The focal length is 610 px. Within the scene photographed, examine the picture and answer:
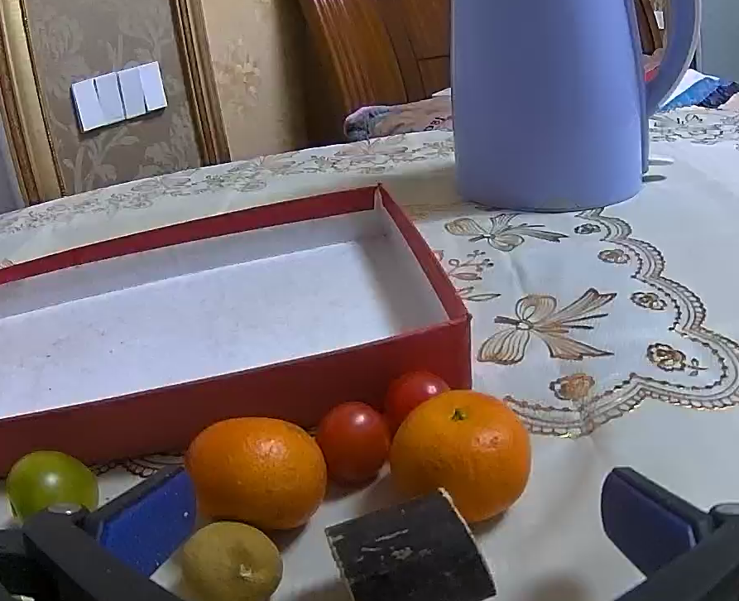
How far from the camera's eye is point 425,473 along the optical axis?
17.7 centimetres

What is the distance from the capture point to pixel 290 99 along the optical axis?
1.323 meters

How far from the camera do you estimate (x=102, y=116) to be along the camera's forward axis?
39.37 inches

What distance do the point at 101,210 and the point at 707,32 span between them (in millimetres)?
3625

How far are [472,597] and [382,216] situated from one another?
0.938 ft

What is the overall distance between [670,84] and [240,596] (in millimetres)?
453

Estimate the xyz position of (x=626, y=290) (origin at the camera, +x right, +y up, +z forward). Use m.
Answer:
(0.132, 0.006, 0.298)

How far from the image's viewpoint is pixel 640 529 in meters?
0.105

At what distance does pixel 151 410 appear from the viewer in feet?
0.717

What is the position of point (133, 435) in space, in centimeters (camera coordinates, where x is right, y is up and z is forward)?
(-9.2, -5.2, 22.4)

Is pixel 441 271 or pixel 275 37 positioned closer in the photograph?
pixel 441 271

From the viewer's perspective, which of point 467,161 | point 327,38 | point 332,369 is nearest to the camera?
point 332,369

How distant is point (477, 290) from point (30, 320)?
29.3 centimetres

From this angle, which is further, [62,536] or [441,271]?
[441,271]

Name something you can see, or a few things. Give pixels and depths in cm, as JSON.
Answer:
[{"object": "small yellow fruit", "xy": [232, 564], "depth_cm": 15.8}, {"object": "blue kettle", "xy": [552, 53], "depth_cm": 38.7}]

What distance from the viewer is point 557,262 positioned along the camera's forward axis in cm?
34.0

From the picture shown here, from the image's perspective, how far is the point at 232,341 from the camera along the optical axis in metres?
0.309

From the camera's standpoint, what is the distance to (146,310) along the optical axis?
0.358 metres
